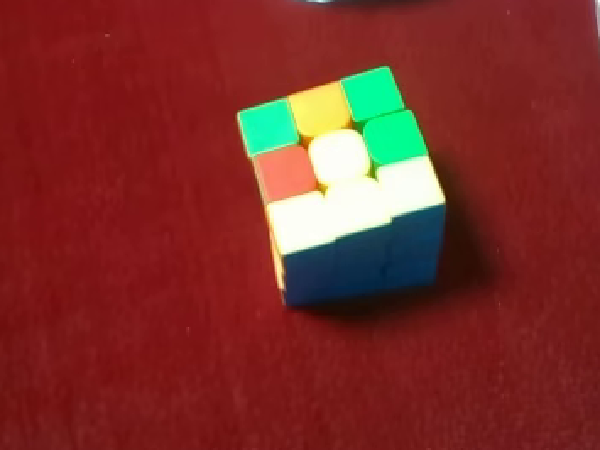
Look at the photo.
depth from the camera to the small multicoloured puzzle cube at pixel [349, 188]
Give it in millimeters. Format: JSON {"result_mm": 322}
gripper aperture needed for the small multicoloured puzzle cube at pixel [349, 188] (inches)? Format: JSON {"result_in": 2.1}
